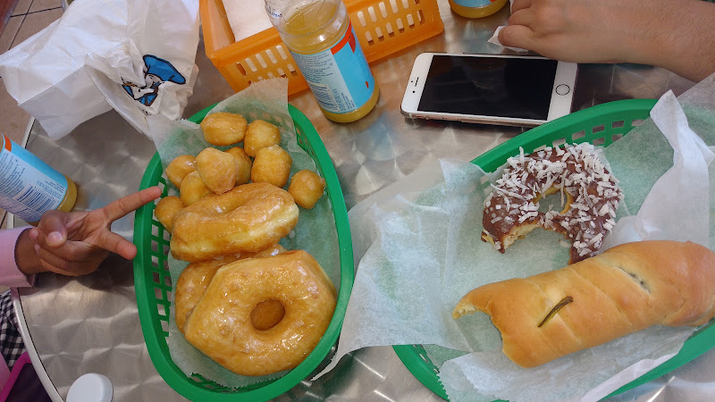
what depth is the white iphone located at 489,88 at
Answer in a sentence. The depth is 54.4 cm.
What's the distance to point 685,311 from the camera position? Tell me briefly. Depth: 41.8 cm.
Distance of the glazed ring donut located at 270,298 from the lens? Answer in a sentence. It's roughly 48.8 cm from the lens.
